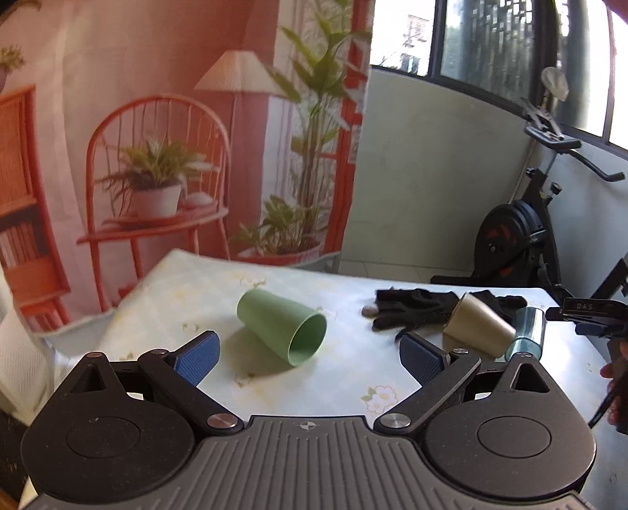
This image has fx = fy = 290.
Q: Where in the image can you see the floral table? Not visible? Then just say "absent".
A: 353,377
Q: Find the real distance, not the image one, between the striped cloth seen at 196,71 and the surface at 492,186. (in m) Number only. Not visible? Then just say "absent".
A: absent
Q: What is the distance between the camera and the surface at 475,118? (in m) Number only.
A: 1.176
Q: Is a beige cup visible?
A: yes
Q: Where in the image do you see a green cup, and how far from the camera (in m)? Not visible? Then just say "absent".
A: 283,326, 0.330m
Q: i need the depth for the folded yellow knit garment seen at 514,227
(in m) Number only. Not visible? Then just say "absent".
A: absent
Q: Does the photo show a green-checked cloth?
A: no
